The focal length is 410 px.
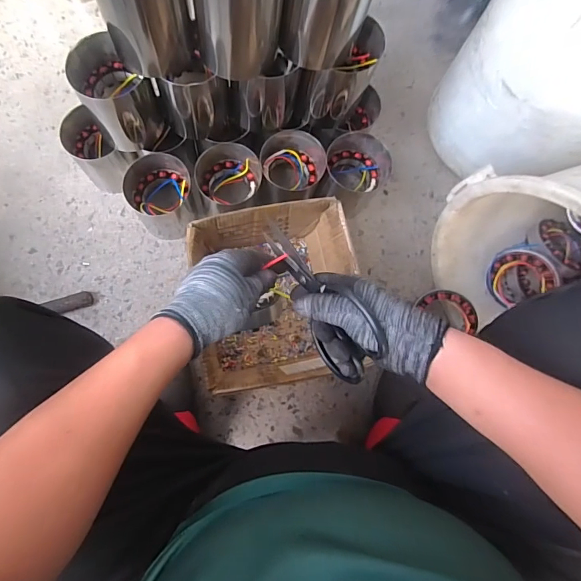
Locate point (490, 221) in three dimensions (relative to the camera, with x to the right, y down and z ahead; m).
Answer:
(0.383, -0.141, 0.836)

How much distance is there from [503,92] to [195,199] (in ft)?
1.876

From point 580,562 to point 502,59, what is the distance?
65.6 centimetres

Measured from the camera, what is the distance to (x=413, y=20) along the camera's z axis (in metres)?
1.003

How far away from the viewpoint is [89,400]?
1.072 ft

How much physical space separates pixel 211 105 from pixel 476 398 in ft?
1.881

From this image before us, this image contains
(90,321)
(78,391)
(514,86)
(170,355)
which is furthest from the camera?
(90,321)

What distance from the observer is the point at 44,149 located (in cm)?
82.5

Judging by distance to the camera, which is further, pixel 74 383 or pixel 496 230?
pixel 496 230

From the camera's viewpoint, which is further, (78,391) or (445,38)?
(445,38)

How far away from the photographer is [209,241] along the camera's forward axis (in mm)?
783

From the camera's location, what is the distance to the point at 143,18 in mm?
489

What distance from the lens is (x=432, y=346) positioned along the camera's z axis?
38.7cm

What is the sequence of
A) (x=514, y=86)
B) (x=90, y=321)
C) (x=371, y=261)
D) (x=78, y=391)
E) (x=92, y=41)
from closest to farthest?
(x=78, y=391)
(x=92, y=41)
(x=514, y=86)
(x=90, y=321)
(x=371, y=261)

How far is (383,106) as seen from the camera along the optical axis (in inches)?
37.88

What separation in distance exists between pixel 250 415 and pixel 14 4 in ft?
3.682

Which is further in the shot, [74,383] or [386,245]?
[386,245]

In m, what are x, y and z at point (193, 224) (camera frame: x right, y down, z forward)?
(-0.174, -0.119, 0.703)

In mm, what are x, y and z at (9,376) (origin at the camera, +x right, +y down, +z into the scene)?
(-277, 84, 386)

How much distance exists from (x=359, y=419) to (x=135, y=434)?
1.853 feet

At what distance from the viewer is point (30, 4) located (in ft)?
2.917

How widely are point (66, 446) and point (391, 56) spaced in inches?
41.85

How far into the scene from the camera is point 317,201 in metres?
0.747
